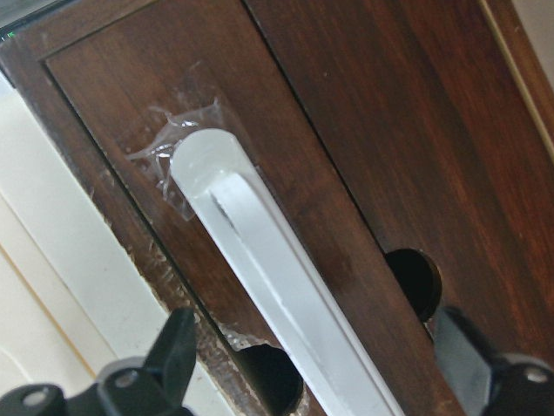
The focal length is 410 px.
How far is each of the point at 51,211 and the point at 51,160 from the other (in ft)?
0.065

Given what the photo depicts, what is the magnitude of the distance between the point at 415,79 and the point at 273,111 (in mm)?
66

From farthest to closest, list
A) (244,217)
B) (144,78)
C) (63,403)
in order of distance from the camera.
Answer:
(144,78)
(244,217)
(63,403)

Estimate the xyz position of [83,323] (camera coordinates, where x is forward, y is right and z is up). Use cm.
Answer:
(16.9, -7.9, -4.7)

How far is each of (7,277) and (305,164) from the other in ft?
0.420

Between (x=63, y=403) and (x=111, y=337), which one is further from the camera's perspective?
(x=111, y=337)

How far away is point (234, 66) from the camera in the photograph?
0.545 feet

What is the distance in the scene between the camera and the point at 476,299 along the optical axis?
19.4cm

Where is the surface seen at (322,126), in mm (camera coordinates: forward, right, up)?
(175, 20, 35)

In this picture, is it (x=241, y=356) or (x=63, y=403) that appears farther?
(x=241, y=356)

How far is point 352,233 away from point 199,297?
71 mm

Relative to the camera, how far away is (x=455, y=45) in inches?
7.18

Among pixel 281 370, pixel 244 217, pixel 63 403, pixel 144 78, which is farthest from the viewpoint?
pixel 281 370

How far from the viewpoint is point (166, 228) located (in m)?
0.165

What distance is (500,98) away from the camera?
188mm

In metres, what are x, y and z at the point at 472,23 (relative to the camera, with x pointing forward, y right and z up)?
(0.183, 0.089, 0.084)

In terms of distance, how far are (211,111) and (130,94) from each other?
0.103 ft

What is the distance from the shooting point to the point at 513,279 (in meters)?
0.196

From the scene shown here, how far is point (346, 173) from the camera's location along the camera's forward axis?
0.584 feet

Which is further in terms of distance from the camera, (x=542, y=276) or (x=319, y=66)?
(x=542, y=276)

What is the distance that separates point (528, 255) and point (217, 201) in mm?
156

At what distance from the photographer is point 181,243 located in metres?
0.167

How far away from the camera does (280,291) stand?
0.141 m
